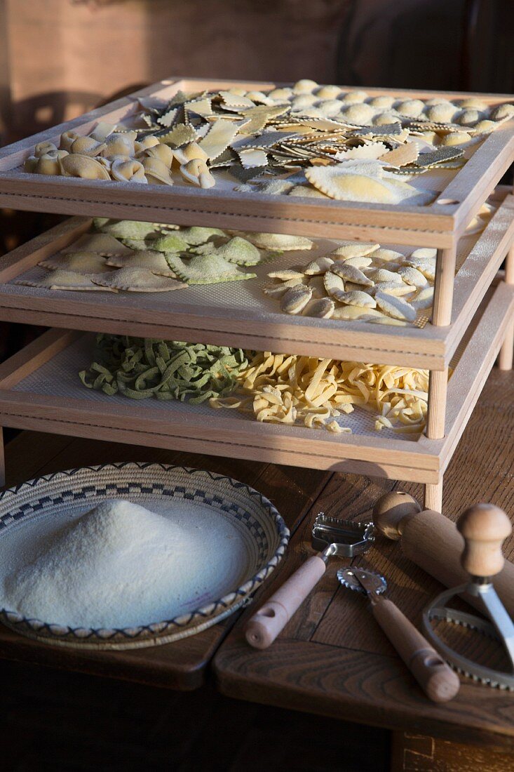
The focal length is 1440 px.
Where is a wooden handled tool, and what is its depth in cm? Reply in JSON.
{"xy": [404, 637], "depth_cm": 129.9}
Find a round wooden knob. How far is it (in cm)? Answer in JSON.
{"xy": [483, 539], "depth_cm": 123.6}
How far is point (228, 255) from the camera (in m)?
1.66
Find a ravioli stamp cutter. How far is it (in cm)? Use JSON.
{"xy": [308, 575], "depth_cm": 137.2}
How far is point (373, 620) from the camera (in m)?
1.37
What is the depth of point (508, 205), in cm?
185.6
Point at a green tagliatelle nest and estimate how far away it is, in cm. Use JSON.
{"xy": [163, 368], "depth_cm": 160.7}
